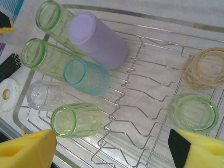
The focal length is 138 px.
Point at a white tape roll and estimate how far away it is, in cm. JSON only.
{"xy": [9, 94], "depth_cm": 50.8}
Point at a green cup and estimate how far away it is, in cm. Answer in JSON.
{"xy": [193, 112], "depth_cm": 20.5}
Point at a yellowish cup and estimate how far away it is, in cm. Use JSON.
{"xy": [207, 68], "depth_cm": 21.5}
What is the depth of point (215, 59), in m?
0.207
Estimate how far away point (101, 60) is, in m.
0.292
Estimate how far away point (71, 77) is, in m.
0.269
